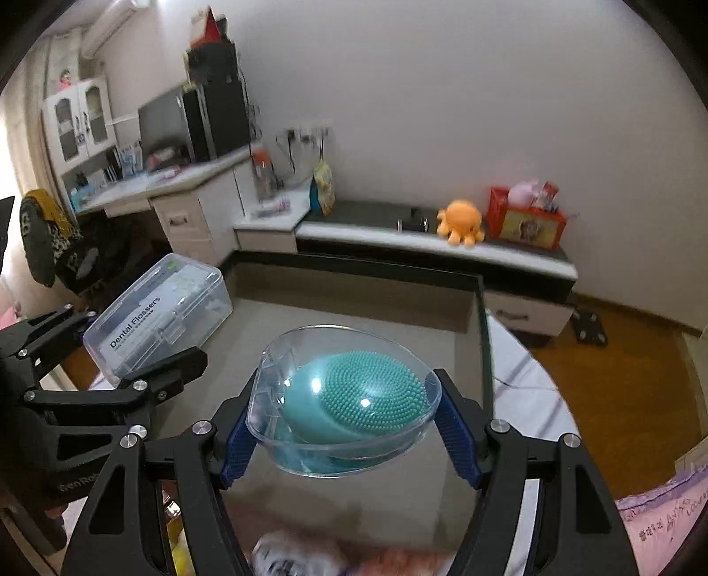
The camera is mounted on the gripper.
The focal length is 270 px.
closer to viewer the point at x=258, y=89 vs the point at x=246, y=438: the point at x=246, y=438
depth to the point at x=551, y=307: 89 cm
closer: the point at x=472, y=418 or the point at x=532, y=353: the point at x=472, y=418
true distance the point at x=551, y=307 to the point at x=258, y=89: 164 cm
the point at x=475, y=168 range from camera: 101 cm
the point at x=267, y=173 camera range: 117 cm
